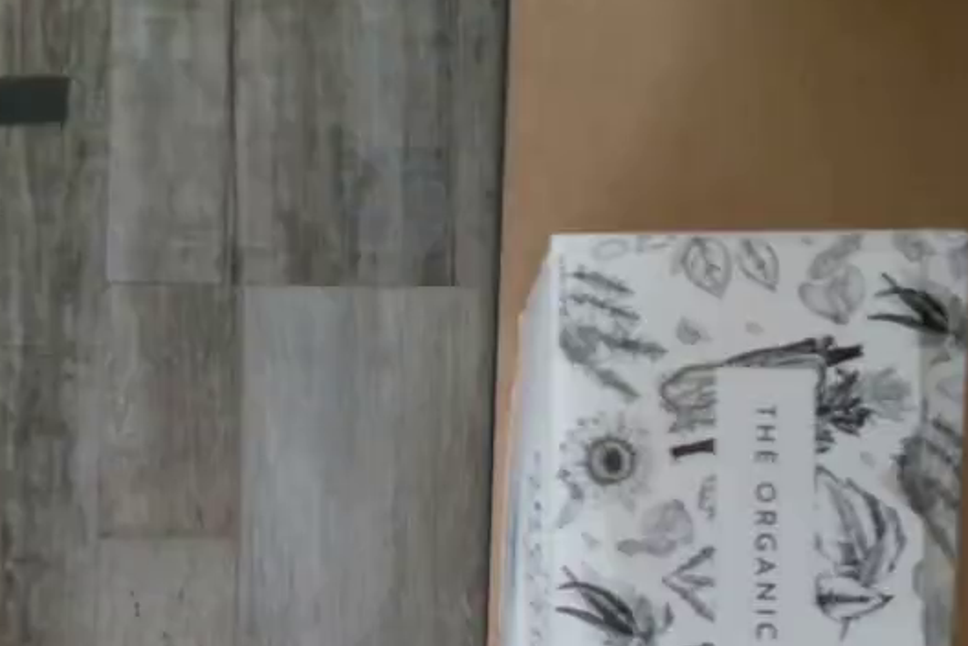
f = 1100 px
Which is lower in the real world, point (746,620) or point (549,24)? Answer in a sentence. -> The one that's lower is point (549,24).
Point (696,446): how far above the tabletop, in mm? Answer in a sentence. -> Relative to the tabletop, the height of point (696,446) is 185 millimeters.
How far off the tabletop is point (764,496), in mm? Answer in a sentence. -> Measured up from the tabletop, point (764,496) is at 186 millimeters.
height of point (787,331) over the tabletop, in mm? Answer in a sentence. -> Relative to the tabletop, the height of point (787,331) is 184 millimeters.
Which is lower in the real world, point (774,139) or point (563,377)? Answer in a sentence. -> The one that's lower is point (774,139).
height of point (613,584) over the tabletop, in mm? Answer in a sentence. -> Measured up from the tabletop, point (613,584) is at 184 millimeters.
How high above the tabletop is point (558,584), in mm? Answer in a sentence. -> Measured up from the tabletop, point (558,584) is at 181 millimeters.
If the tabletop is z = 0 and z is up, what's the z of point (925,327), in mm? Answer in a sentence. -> Relative to the tabletop, the height of point (925,327) is 184 millimeters.
